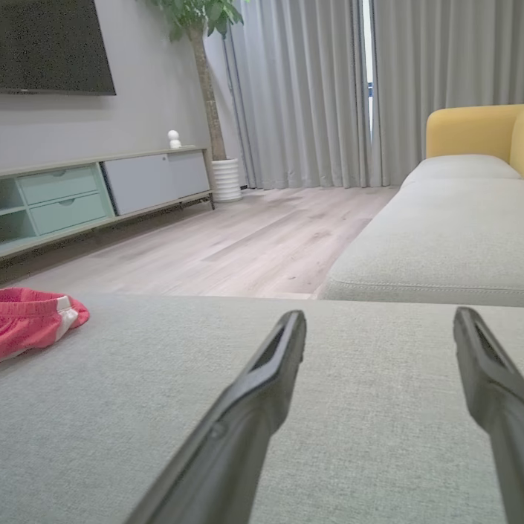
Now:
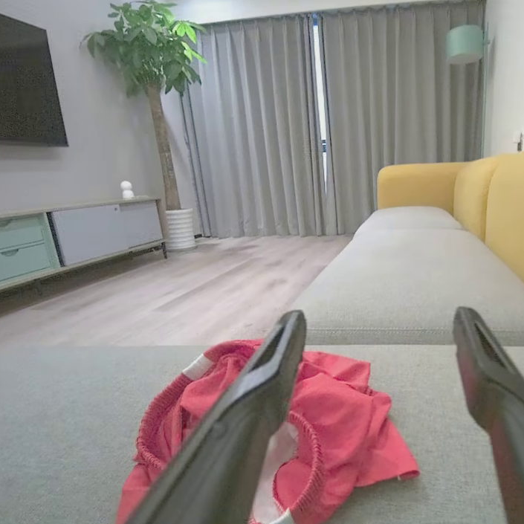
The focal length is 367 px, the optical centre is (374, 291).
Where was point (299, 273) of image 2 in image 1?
[344, 225]
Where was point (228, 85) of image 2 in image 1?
[271, 24]
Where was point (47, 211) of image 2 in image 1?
[99, 161]
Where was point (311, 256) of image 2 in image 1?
[355, 208]
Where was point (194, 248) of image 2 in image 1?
[240, 199]
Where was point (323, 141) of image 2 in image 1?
[369, 84]
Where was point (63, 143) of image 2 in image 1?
[111, 91]
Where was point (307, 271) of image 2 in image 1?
[351, 224]
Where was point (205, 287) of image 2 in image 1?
[251, 238]
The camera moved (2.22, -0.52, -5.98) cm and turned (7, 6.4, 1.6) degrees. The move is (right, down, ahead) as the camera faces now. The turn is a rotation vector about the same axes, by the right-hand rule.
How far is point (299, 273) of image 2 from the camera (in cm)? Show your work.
Match in image 1: (344, 225)
Lens distortion: small
Without the rotation = (344, 225) rotated by (-7, -6.4, -1.6) degrees = (302, 271)
Disparity in x = 302 - 299 = 3 px, too small to triangulate
Estimated depth ~ 234.9 cm
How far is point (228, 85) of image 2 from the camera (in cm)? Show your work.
Match in image 1: (271, 24)
Lens distortion: small
Without the rotation = (271, 24) rotated by (-7, -6.4, -1.6) degrees = (228, 82)
Disparity in y = 82 - 85 = -3 px, too small to triangulate
Estimated depth ~ 350.2 cm
